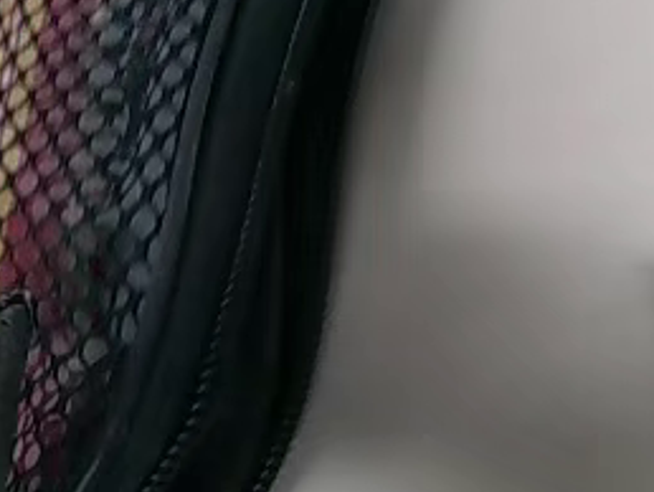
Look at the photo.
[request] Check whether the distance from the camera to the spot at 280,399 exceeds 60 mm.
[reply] Yes
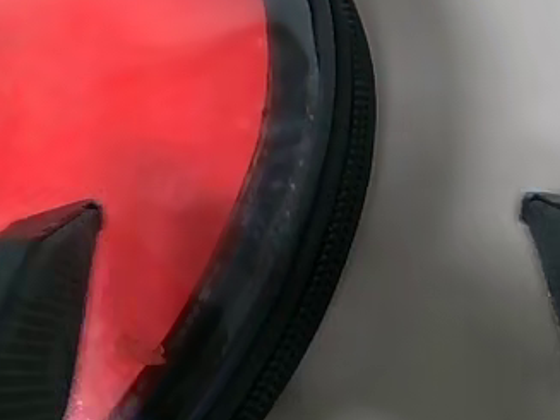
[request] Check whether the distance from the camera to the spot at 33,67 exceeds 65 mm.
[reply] Yes
